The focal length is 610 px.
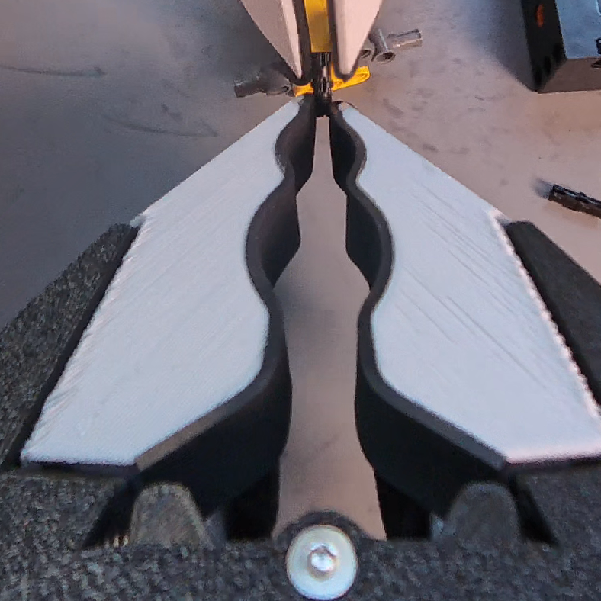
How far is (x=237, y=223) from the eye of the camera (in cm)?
9.6

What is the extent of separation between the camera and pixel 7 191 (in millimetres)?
182

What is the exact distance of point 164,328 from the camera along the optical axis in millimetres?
82

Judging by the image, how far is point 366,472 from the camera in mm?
174

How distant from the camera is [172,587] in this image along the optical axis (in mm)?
57
